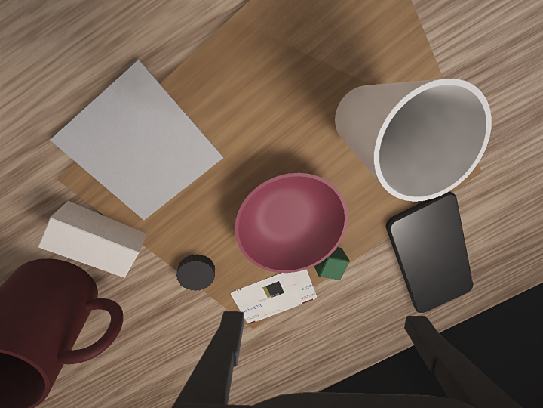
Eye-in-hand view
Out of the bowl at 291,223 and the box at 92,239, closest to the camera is the box.
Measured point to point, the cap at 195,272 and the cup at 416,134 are 8.9 inches apart.
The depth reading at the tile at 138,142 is 9.1 inches.
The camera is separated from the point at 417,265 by 12.9 inches.
